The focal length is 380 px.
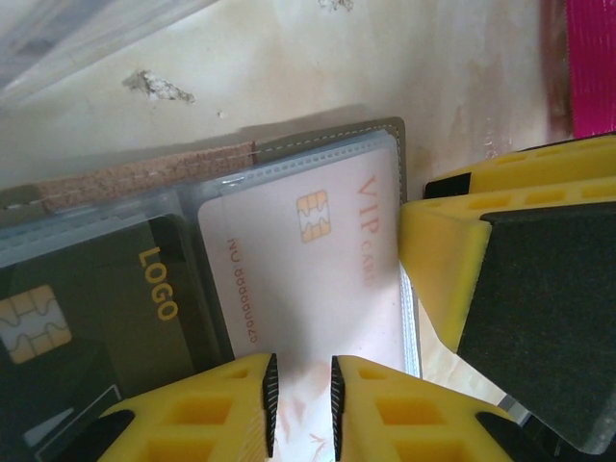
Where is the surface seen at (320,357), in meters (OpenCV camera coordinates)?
(0.005, 0.035, 0.107)

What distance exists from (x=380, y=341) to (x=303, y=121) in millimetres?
73

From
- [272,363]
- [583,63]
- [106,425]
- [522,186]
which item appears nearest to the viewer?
[106,425]

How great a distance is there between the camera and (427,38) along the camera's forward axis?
0.412ft

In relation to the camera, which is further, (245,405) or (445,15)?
(445,15)

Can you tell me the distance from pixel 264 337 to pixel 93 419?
38 mm

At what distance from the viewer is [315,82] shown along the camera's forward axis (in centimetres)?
9.9

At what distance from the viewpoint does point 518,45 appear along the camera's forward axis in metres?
0.166

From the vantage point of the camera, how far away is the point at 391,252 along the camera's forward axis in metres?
0.117

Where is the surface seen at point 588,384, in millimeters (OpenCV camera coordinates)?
(59, 31, 76)

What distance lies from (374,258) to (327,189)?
0.030 m

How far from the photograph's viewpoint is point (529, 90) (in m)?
0.181

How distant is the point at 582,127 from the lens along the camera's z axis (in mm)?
187

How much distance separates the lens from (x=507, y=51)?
0.160m

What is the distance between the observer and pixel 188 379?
0.075m

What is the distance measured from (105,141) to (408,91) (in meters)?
0.094

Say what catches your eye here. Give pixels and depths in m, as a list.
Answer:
- pale pink VIP card [308, 260]: 0.096 m
- black LOGO card [106, 308]: 0.068 m

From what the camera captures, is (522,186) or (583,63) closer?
(522,186)
